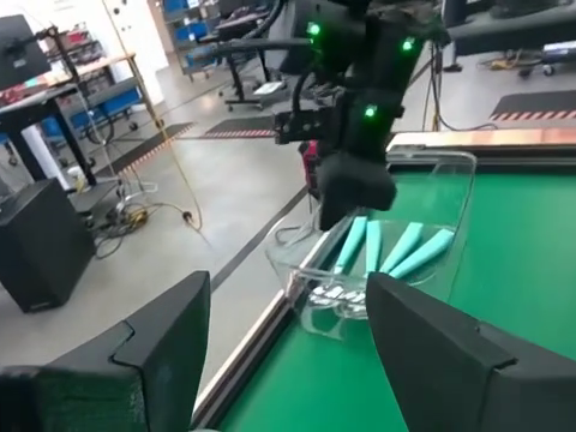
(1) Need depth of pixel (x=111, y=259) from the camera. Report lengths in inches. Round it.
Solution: Roughly 96 inches from the viewpoint.
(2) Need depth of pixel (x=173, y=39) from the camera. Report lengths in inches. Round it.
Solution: Roughly 220 inches from the viewpoint.
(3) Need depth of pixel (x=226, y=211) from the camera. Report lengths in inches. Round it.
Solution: Roughly 104 inches from the viewpoint.
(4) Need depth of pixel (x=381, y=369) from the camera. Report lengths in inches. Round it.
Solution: Roughly 15 inches from the viewpoint.
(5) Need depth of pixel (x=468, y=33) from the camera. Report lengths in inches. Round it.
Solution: Roughly 36 inches from the viewpoint.
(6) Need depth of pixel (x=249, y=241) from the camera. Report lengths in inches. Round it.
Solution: Roughly 89 inches from the viewpoint.
